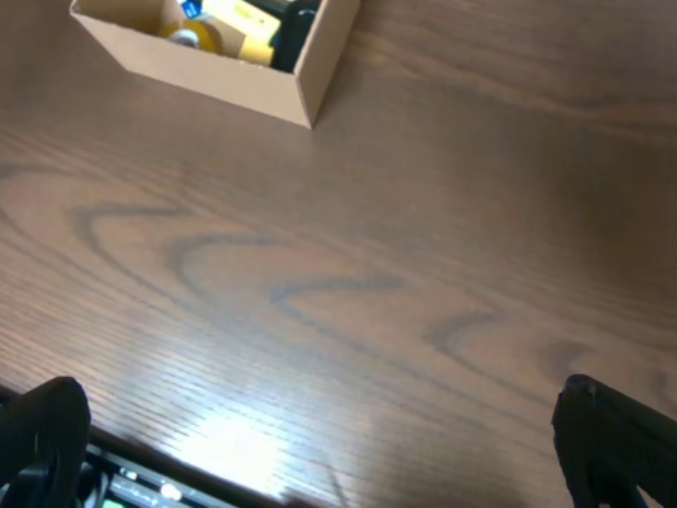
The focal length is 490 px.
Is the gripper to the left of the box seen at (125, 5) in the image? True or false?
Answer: false
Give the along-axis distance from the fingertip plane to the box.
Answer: around 40.1 cm
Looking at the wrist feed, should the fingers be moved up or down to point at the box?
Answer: up
